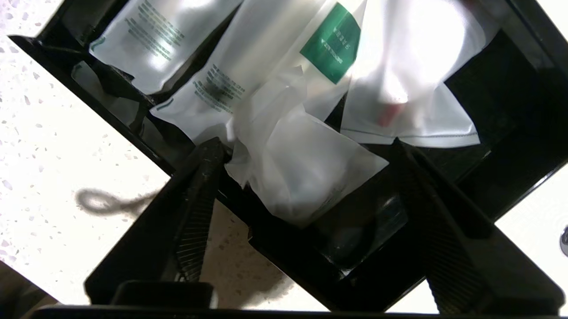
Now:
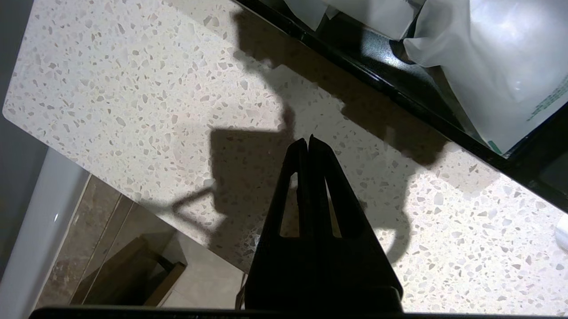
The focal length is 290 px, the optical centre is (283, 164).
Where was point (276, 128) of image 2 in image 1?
hidden
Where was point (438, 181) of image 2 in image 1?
hidden
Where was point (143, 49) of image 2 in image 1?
[48, 124]
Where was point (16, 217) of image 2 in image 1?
out of view
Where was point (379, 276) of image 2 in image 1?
on the gripper
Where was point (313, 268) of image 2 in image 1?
on the gripper
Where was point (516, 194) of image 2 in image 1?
hidden
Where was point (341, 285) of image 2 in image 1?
on the gripper
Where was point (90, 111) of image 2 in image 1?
out of view
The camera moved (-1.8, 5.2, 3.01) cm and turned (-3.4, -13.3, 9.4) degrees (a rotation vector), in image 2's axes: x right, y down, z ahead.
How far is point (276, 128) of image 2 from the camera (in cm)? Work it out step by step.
Same point in image 1: hidden, so can't triangulate
Depth ≈ 16.8 cm
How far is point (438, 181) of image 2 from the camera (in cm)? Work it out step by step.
Same point in image 1: hidden, so can't triangulate
Depth ≈ 16.3 cm
